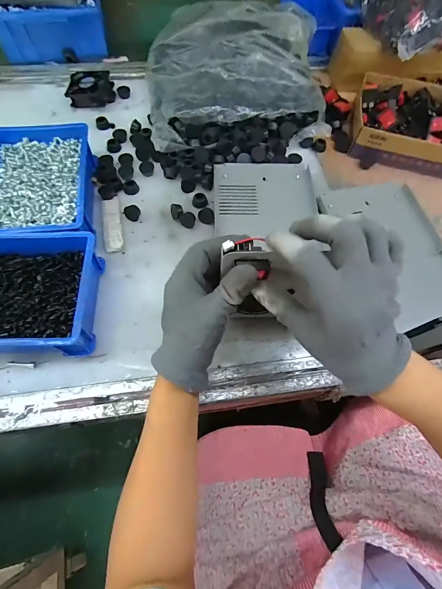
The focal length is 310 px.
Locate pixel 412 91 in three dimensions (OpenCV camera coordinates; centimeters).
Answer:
(34.3, -36.5, 55.4)

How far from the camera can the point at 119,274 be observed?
440 millimetres

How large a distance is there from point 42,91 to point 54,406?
575mm

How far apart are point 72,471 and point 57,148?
1.035 meters

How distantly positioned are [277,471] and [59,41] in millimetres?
854

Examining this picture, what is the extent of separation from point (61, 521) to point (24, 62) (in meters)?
1.241

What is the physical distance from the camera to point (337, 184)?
521 millimetres

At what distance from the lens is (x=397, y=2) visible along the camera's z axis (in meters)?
0.516

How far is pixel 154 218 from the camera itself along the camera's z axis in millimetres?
480

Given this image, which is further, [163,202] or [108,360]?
[163,202]

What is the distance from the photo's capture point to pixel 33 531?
952mm

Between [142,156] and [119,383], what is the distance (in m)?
0.369

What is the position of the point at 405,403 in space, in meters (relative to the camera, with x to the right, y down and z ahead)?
(0.148, 0.088, 0.248)

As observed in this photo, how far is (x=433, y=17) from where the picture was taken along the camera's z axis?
1.675 ft

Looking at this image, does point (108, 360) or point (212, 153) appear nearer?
point (108, 360)

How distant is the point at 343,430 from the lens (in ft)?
1.675

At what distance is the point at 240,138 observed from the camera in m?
0.513

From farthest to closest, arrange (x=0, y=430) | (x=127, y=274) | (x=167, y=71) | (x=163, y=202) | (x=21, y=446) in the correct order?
(x=21, y=446) → (x=167, y=71) → (x=163, y=202) → (x=127, y=274) → (x=0, y=430)

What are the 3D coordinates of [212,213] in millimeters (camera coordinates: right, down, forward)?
(-13, -122, 466)

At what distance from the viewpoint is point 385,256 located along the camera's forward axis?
218mm

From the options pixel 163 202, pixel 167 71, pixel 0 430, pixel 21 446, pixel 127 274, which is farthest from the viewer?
pixel 21 446

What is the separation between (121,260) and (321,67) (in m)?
0.607
